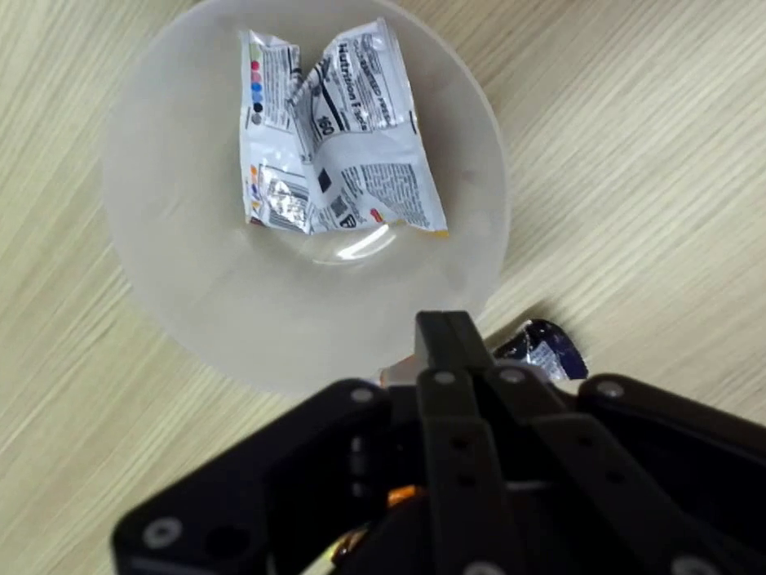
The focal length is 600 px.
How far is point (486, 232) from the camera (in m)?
0.287
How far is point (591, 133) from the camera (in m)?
0.323
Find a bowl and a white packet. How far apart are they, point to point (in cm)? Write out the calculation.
Bowl: pixel (289, 305), depth ≈ 37.8 cm
White packet: pixel (373, 189), depth ≈ 33.3 cm
Difference in the image plane ≈ 8.3 cm
Depth difference = 37.8 - 33.3 = 4.5 cm
Distance = √(difference in the image plane² + depth difference²) = √(8.3² + 4.5²) = 9.4 cm
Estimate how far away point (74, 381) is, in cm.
46.1
